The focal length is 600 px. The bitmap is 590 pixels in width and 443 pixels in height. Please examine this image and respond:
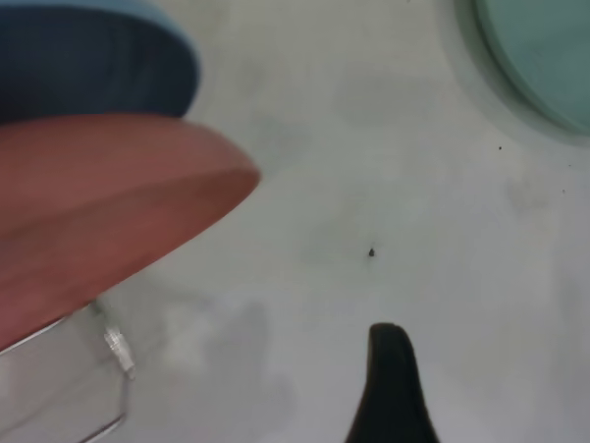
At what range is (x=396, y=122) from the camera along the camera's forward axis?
365mm

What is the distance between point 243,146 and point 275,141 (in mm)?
19

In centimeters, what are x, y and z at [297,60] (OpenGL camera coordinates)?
(0.2, 9.2, -34.6)

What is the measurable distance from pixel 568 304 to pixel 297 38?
0.800 feet

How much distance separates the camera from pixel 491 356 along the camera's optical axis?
1.210 ft

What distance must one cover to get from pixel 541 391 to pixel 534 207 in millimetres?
117

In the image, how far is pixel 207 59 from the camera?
1.069 ft

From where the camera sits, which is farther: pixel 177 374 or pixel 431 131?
pixel 431 131

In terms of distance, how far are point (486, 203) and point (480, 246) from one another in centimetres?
2.8

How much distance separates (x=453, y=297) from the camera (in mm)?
364

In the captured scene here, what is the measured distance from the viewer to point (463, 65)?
1.276 feet

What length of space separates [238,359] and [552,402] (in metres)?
0.21

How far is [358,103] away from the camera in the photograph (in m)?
0.36

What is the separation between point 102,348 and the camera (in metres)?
0.29

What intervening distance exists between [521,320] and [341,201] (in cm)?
14.3

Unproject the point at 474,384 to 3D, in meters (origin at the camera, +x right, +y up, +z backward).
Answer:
(0.108, -0.098, -0.362)

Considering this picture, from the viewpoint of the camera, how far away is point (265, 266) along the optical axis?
32.3 centimetres

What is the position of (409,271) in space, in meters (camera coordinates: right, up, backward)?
(0.068, -0.030, -0.355)

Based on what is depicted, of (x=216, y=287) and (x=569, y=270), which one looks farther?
(x=569, y=270)

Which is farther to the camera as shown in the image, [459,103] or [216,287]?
[459,103]

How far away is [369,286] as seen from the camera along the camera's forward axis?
34.4 cm
